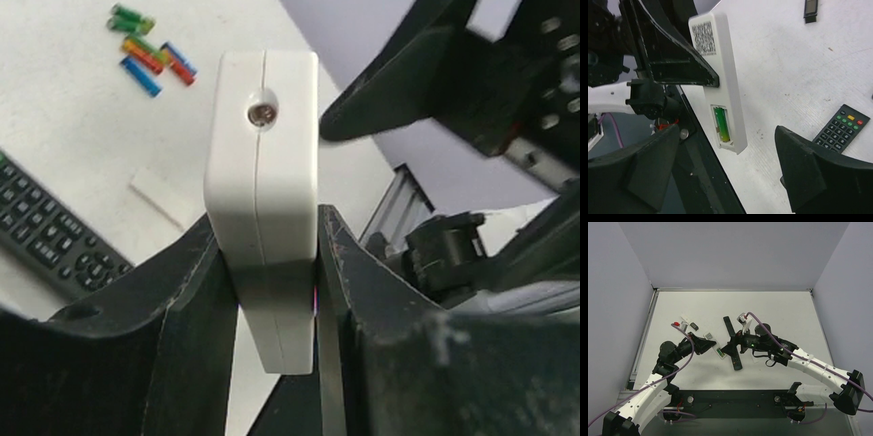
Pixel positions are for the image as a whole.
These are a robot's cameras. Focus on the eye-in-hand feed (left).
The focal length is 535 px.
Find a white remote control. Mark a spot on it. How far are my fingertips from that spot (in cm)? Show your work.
Where the fingertips would meet: at (277, 212), depth ≈ 14.9 cm
White remote control: at (264, 146), depth ≈ 9.2 cm
Ahead = object depth - fingertip depth = 9.2 - 14.9 = -5.7 cm
Right of the fingertips ≈ 0.0 cm
Down from the fingertips ≈ -1.8 cm
Straight-line distance = sqrt(ahead^2 + right^2 + down^2) = sqrt((-5.7)^2 + 0.0^2 + (-1.8)^2) = 6.0 cm
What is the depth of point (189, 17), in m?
0.600
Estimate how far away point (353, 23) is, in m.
0.813
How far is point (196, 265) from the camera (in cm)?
9.6
